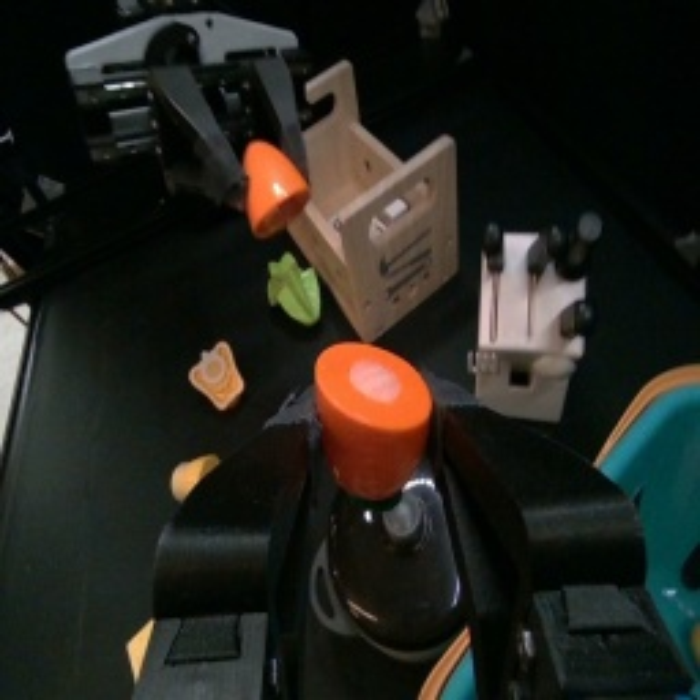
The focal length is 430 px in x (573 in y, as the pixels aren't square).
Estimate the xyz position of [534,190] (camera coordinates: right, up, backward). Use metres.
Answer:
(0.241, 0.157, -0.566)

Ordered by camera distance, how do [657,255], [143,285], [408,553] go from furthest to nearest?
[143,285] > [657,255] > [408,553]

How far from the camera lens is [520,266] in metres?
0.335

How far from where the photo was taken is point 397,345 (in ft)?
1.566

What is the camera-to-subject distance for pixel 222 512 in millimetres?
79

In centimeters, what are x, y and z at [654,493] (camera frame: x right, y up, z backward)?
(19.4, -7.0, -27.2)

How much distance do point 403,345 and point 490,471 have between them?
1.282 ft

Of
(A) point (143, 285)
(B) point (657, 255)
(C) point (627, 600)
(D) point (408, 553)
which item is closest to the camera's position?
(C) point (627, 600)

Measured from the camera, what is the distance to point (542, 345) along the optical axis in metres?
0.313

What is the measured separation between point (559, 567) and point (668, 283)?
487mm

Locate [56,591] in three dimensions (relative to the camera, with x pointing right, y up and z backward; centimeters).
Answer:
(-28.3, -17.4, -40.5)

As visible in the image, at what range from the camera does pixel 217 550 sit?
0.236ft

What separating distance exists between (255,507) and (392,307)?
41.0 cm

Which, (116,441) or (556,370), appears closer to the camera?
(556,370)

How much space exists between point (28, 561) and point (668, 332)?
660 mm

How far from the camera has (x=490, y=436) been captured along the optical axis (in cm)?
9.8

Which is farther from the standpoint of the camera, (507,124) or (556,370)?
(507,124)

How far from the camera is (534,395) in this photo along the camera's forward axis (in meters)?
0.369

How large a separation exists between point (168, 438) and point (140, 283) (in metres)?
0.244

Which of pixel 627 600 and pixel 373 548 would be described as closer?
pixel 627 600

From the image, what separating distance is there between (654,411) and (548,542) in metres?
0.236

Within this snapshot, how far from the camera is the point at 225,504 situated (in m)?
0.081

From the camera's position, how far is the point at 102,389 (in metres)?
0.535
